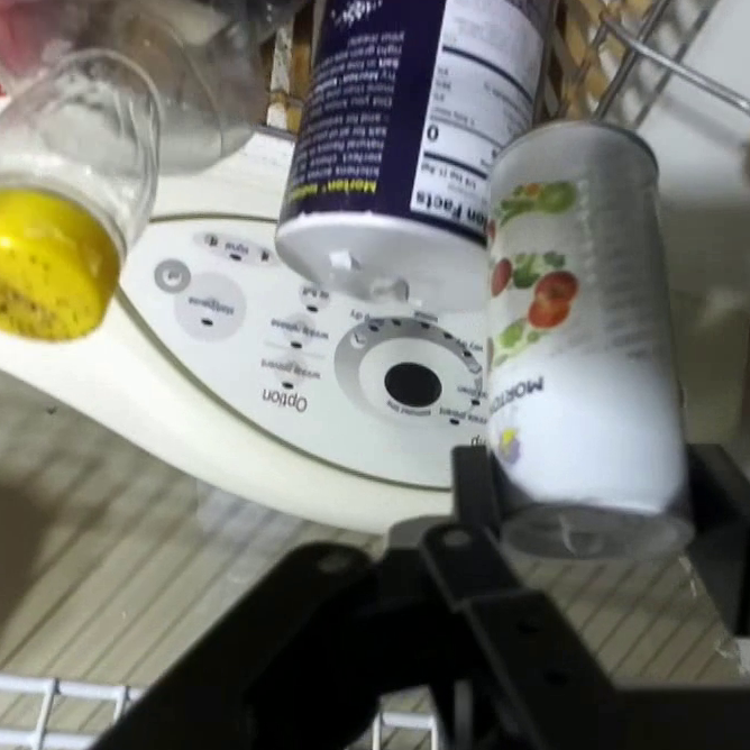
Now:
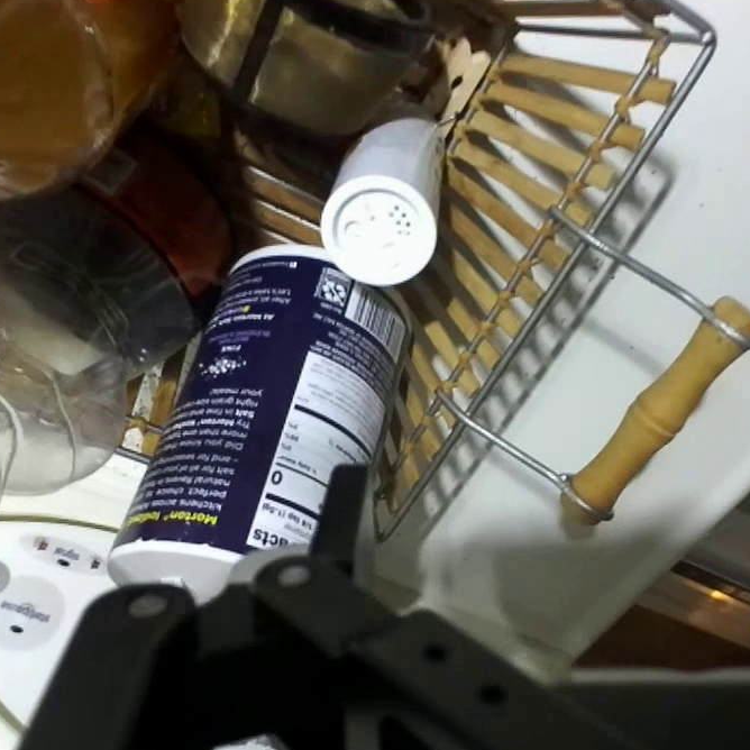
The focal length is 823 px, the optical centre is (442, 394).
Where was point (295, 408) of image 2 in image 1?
[443, 49]
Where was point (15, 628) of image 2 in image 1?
[205, 321]
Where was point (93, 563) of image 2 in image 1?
[263, 255]
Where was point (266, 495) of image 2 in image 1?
[424, 154]
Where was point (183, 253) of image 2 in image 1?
out of view
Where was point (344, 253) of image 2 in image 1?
out of view
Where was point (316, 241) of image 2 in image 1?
out of view
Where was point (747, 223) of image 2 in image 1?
out of view
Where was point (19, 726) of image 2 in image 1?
[229, 405]
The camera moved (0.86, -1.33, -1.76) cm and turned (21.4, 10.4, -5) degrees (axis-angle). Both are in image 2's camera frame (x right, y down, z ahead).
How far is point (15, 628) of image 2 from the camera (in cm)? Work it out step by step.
In image 1: (205, 321)
Lens distortion: small
With the camera's turn undone = (205, 321) rotated by (-21.4, -10.4, 5) degrees = (13, 611)
Disparity in y = 611 - 628 = -17 px
Pixels from centre = 611 - 394 = 217 px
Depth = (focal length × move down - pixels from centre × move ahead) / disparity = (823 × (-1.33) - 217 × (-1.76)) / (-17) = (-1094.59 - (-381.92)) / (-17) = -712.67 / (-17) = 41.9 cm
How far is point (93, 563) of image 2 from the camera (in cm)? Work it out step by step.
In image 1: (263, 255)
Lens distortion: small
With the camera's turn undone = (263, 255) rotated by (-21.4, -10.4, 5) degrees = (96, 544)
Disparity in y = 544 - 563 = -19 px
Pixels from centre = 544 - 394 = 150 px
Depth = (focal length × move down - pixels from centre × move ahead) / disparity = (823 × (-1.33) - 150 × (-1.76)) / (-19) = (-1094.59 - (-264)) / (-19) = -830.59 / (-19) = 43.7 cm
